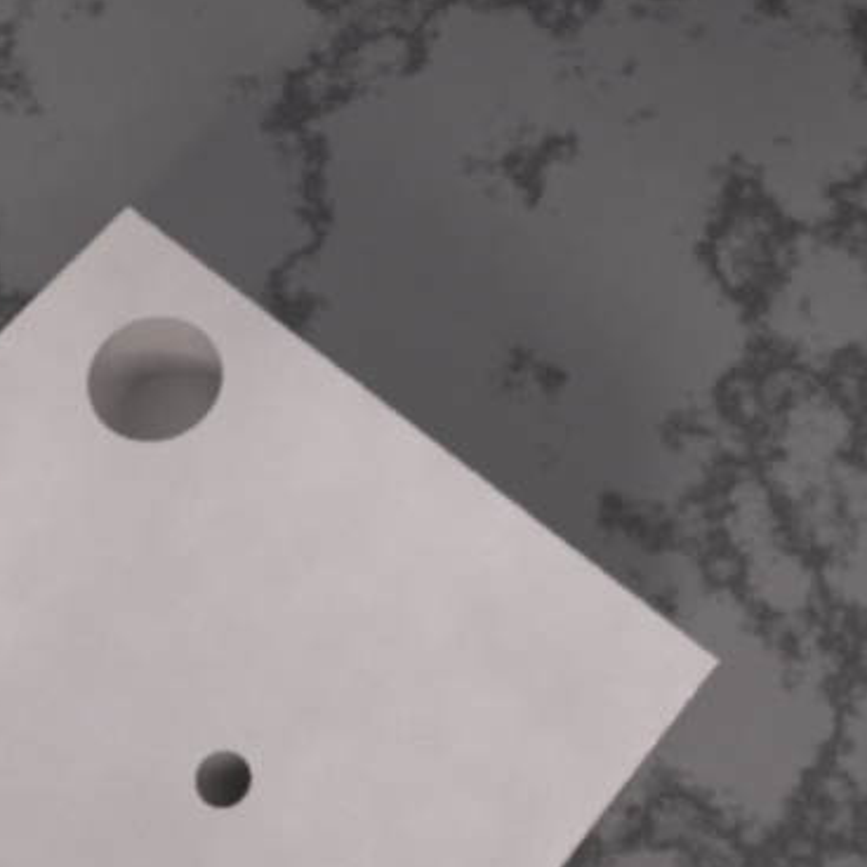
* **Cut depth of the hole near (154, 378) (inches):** 0.9
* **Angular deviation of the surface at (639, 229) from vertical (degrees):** 90
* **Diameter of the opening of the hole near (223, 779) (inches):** 0.3
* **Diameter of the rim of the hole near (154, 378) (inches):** 0.9
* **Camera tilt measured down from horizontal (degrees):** 69
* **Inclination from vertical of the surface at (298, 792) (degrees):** 90
